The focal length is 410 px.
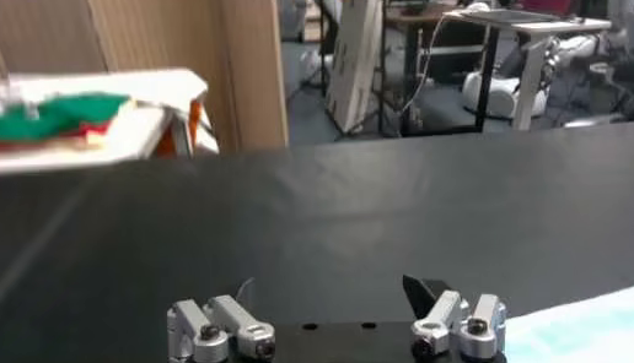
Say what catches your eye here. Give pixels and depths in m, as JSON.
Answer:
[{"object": "shirt", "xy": [616, 345], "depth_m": 0.252}]

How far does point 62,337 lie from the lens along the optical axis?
0.301 m

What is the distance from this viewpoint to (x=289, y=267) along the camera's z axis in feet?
1.184

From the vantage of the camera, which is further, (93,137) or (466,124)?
(466,124)

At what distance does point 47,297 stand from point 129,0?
148.6 centimetres

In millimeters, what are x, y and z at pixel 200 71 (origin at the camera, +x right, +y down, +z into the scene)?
(-512, -483, 1784)

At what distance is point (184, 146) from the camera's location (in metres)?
1.120

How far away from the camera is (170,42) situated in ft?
5.446

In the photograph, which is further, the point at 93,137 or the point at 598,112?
the point at 598,112

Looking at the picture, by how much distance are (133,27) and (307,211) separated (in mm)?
1456

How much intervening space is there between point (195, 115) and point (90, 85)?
333 mm

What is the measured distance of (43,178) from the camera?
530 millimetres

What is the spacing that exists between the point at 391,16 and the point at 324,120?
3.290 ft

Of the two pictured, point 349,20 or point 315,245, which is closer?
point 315,245

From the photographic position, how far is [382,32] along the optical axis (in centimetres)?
217.7

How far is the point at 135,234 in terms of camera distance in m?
0.412

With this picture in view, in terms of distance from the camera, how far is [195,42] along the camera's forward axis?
1722mm

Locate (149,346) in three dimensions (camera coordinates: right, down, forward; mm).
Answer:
(-123, 121, 291)
